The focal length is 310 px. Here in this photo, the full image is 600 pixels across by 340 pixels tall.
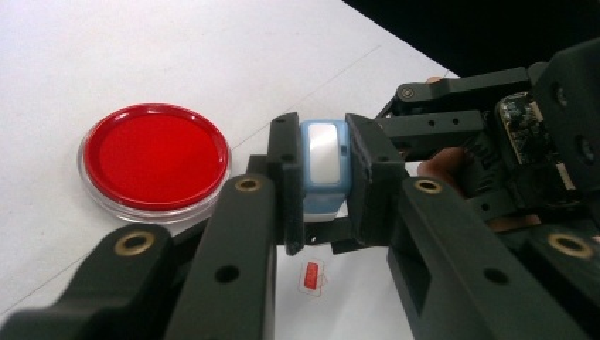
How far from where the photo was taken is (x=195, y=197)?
0.541 ft

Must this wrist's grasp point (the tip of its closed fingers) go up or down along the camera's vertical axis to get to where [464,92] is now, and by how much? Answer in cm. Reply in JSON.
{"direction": "up", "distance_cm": 2.8}

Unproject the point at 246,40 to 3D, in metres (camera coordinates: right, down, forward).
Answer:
(-0.052, -0.128, 0.301)

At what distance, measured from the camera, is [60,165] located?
0.537 feet

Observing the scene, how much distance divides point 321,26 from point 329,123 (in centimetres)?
32.0

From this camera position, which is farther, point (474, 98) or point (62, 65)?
point (62, 65)

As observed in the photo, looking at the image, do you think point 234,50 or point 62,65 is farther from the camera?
point 234,50

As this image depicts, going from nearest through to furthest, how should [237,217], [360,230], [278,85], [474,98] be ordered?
[237,217]
[360,230]
[474,98]
[278,85]

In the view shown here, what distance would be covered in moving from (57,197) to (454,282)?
0.592ft

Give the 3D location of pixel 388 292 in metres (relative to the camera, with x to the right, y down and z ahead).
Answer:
(0.054, 0.075, 0.187)

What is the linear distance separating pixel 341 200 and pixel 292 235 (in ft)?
0.075

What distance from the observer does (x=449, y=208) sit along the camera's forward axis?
69 mm

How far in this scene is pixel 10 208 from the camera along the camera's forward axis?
14.4 cm

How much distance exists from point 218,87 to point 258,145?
0.064m

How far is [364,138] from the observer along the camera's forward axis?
95mm

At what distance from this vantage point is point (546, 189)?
11.1cm

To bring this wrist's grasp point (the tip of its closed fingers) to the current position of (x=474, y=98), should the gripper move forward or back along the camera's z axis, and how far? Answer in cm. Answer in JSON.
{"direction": "forward", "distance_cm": 2.4}

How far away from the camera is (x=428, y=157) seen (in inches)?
6.23

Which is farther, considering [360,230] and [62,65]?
[62,65]

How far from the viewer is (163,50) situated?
0.819 ft

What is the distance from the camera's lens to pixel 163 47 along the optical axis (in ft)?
0.825

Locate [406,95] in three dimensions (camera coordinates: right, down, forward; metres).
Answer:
(0.047, -0.033, 0.135)

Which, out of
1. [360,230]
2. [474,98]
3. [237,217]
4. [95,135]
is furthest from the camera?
[95,135]

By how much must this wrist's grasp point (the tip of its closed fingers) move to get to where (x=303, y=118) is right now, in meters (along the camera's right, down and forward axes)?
(-0.002, -0.039, 0.152)

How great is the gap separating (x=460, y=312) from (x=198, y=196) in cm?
14.1

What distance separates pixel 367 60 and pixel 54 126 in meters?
0.312

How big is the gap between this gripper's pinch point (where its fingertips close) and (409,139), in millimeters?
51
